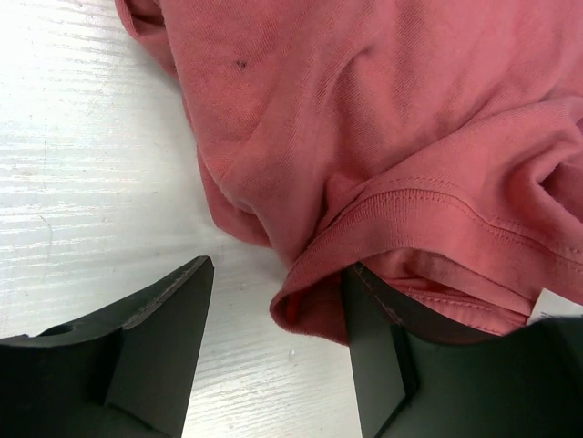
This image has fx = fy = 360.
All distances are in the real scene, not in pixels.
From point (x=31, y=269) to point (x=255, y=45) it is 116mm.
The photo places point (x=520, y=154) at a depth of 139mm.
From the viewpoint of this photo, point (x=226, y=415) is 183mm away.
Ranking point (x=324, y=370) and point (x=31, y=269) by depth, the farther comes out as point (x=324, y=370).
Looking at point (x=477, y=302) and point (x=255, y=45), the one further back is point (x=477, y=302).
The camera's distance to point (x=247, y=135) comes out to 118mm.
The actual distance between point (x=324, y=370) and point (x=226, y=415) is close to 59mm.
